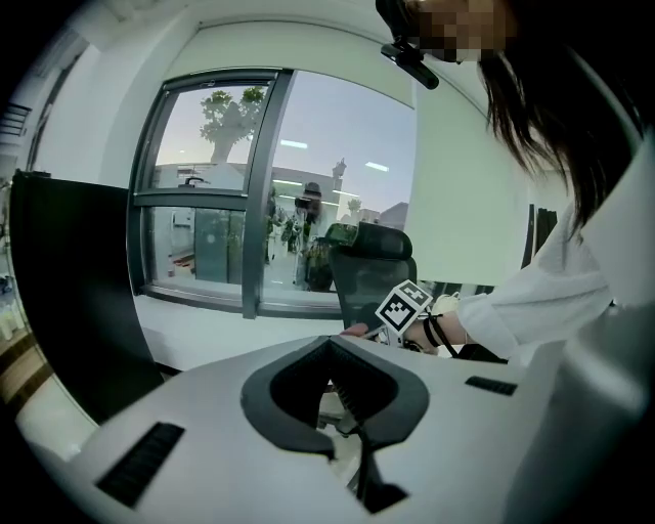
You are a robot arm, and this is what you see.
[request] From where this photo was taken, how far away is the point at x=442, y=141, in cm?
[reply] Approximately 80.1 cm.
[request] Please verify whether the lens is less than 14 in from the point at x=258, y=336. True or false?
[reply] False.
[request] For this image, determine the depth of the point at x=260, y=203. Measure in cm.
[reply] That's 73.8 cm.
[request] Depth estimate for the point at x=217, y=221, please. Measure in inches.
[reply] Approximately 31.9 in.
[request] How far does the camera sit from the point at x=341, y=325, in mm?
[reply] 959 mm or so.
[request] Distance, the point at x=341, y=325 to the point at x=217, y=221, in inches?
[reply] Just about 40.1 in.
